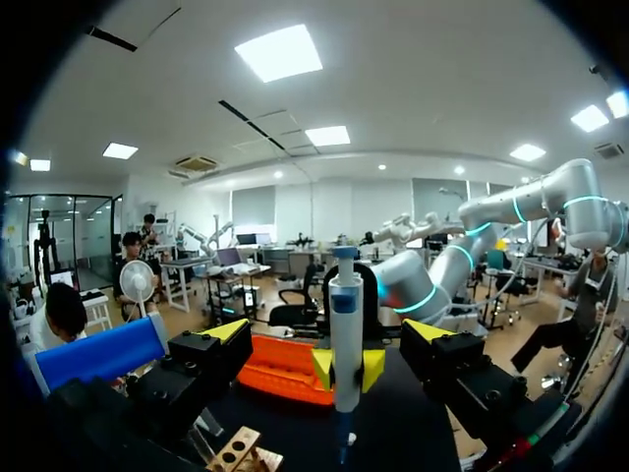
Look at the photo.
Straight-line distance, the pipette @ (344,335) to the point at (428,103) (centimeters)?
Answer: About 264 centimeters
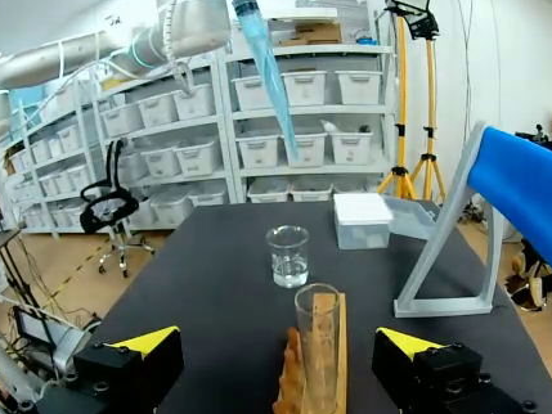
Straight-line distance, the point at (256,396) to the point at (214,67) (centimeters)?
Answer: About 187 centimeters
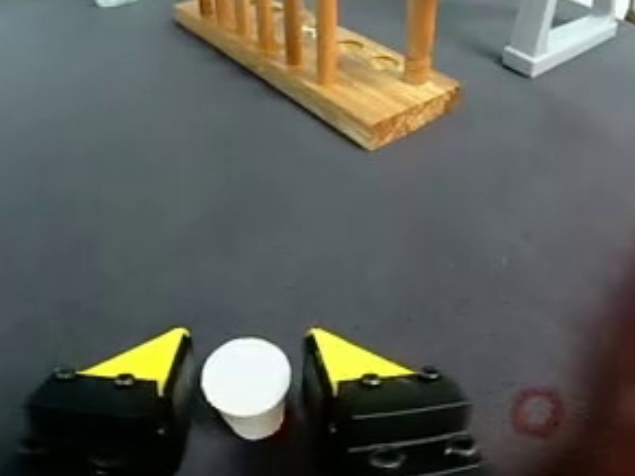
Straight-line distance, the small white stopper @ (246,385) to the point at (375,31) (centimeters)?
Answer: About 28 centimeters
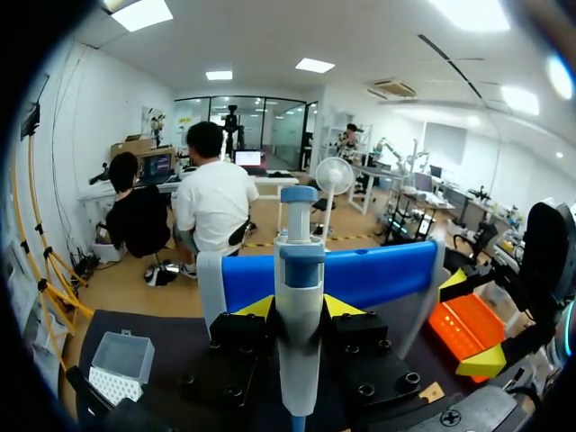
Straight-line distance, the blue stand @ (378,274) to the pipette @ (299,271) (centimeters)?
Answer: About 14 centimeters
